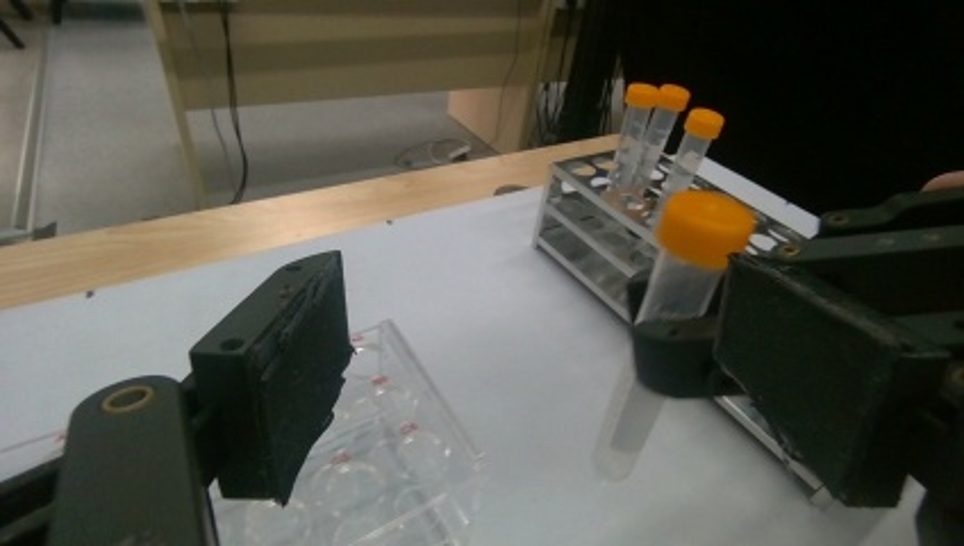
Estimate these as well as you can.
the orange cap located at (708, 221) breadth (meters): 0.020
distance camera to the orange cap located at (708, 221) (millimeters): 115
